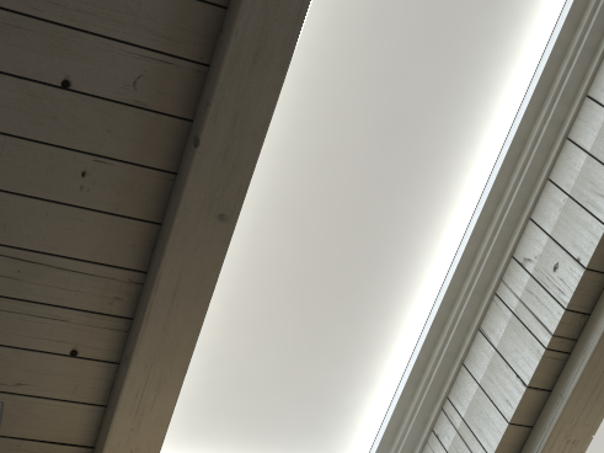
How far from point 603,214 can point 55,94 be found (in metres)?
0.71

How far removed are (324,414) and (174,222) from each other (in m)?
0.64

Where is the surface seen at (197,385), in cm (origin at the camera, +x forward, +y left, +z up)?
(163, 16, -24)

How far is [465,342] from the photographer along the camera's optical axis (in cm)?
163

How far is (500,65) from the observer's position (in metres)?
1.55

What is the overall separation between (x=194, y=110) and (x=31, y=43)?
180 mm

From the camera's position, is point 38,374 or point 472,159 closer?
point 38,374

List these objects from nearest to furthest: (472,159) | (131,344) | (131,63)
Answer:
(131,63) < (131,344) < (472,159)

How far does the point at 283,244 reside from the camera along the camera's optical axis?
157 cm

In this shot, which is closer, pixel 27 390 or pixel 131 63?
pixel 131 63

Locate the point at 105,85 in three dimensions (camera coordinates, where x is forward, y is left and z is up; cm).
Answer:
(114, 20, 14)

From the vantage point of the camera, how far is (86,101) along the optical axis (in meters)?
1.14

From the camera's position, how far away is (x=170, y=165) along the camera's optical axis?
1.20m

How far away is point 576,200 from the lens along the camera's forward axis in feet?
4.81

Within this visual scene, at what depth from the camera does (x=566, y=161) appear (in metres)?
1.51

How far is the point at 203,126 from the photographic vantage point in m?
1.14

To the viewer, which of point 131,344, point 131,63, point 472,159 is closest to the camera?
point 131,63

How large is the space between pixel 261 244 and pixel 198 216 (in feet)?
1.25

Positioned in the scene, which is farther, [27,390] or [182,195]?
[27,390]

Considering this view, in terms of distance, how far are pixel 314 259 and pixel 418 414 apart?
30cm

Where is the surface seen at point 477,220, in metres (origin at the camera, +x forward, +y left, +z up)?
(1.57, -0.25, 0.01)

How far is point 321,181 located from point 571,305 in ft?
1.27

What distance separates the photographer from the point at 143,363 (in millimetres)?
1241
